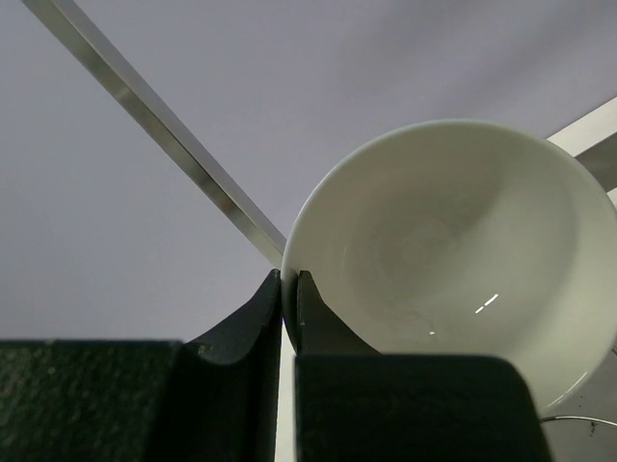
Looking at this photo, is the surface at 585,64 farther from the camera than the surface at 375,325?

Yes.

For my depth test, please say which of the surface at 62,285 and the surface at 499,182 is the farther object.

The surface at 62,285.

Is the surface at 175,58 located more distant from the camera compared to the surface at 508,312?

Yes.

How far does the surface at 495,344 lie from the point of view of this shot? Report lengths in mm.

~167 mm.

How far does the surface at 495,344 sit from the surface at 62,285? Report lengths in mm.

~430 mm.

